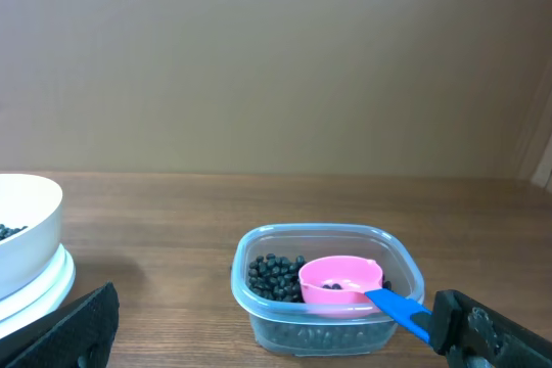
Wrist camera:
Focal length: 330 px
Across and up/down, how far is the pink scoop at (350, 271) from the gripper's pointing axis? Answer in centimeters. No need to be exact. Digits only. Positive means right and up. 7, -14
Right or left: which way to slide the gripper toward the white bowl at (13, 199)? left
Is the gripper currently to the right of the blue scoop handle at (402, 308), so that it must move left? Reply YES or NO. NO
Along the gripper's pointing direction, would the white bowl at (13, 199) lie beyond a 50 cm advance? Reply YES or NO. NO
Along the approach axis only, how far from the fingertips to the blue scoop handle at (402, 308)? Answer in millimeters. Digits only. 102
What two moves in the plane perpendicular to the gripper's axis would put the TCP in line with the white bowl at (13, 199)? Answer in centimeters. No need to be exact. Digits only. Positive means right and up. -29, -10
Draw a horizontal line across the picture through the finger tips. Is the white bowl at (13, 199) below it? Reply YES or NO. NO
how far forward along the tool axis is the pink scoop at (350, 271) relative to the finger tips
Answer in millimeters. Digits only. 188
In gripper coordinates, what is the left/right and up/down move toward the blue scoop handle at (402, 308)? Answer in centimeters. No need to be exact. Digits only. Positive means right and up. 8, -10
